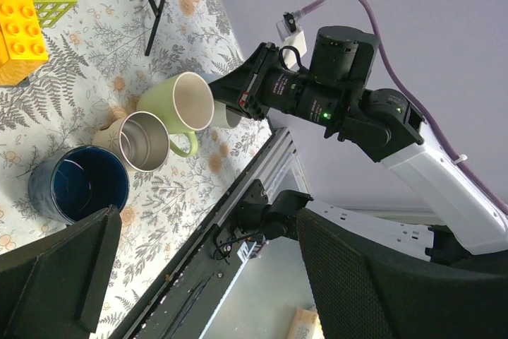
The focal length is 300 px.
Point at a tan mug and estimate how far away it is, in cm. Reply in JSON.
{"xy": [135, 139], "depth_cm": 44.2}
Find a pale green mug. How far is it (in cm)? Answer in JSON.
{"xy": [191, 102], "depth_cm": 45.7}
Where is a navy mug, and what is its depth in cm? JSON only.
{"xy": [79, 179], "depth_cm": 39.4}
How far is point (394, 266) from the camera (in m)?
0.073
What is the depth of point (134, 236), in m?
0.460
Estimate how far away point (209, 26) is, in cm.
61.6
